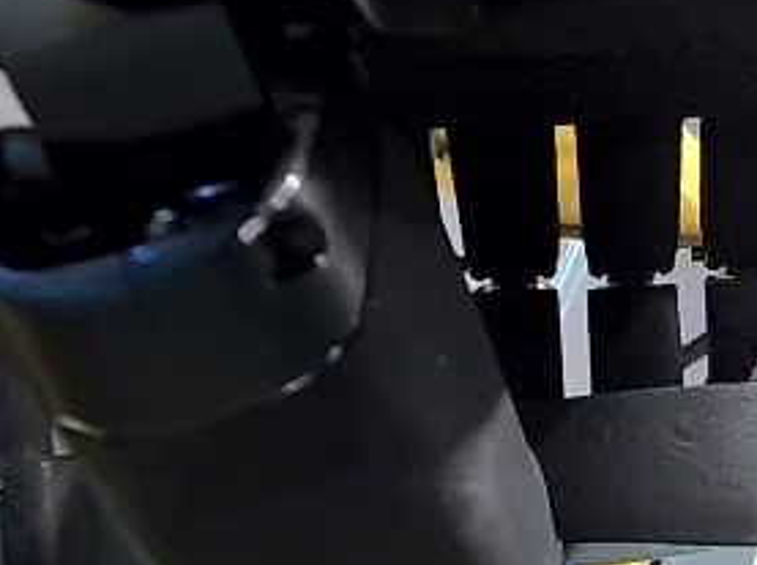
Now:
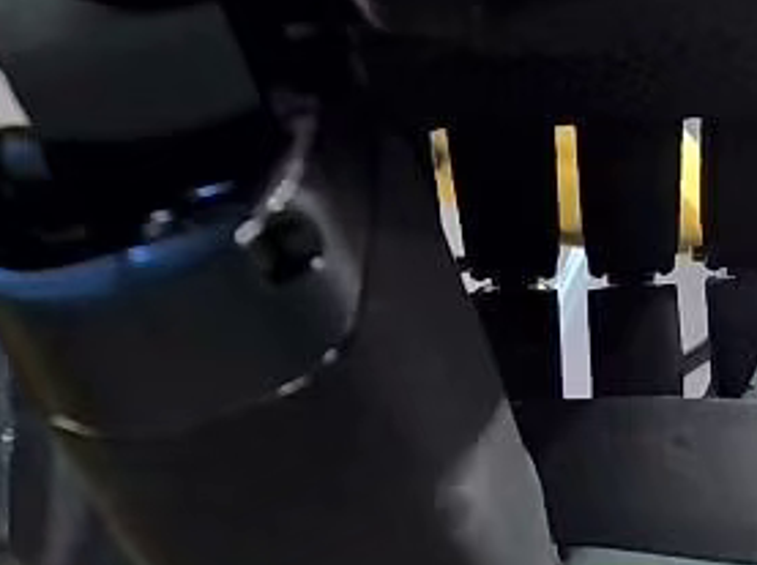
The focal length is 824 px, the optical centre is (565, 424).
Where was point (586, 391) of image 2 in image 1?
moved
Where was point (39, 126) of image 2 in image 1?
on the gripper
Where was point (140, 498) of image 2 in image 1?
on the gripper
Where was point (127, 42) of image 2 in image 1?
on the gripper
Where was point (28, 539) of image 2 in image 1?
on the gripper
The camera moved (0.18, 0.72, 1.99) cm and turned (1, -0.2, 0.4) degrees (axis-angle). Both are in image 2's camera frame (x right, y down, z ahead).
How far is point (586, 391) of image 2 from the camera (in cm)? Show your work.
Match in image 1: it moved, so can't triangulate
Estimated depth ≈ 12.7 cm
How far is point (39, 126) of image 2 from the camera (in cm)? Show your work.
Match in image 1: it moves with the camera, so can't triangulate
Estimated depth ≈ 5.2 cm
